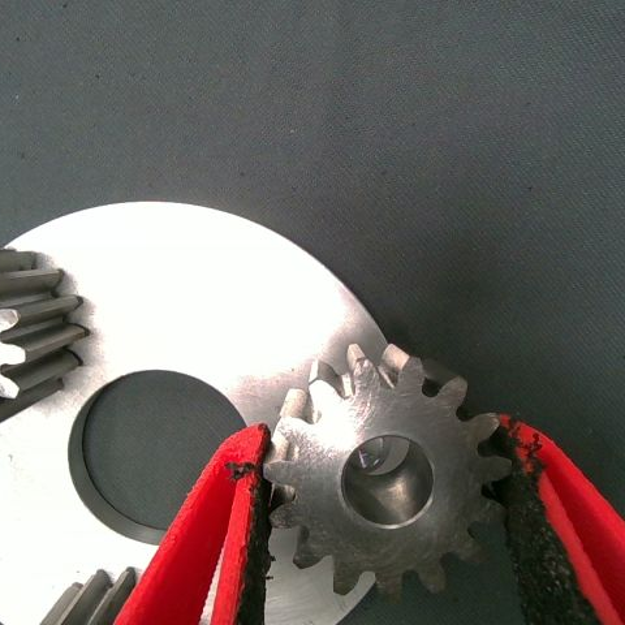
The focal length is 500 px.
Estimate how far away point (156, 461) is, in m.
0.141
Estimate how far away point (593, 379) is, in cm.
14.1
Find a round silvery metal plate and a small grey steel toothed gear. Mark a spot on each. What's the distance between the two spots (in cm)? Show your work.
Round silvery metal plate: at (193, 292), depth ≈ 12.9 cm
Small grey steel toothed gear: at (404, 500), depth ≈ 8.6 cm
Offset across the image ≈ 6.1 cm
Depth offset = 12.9 - 8.6 = 4.3 cm
Distance = sqrt(offset across the image^2 + depth offset^2) = sqrt(6.1^2 + 4.3^2) = 7.5 cm
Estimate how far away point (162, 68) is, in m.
0.129
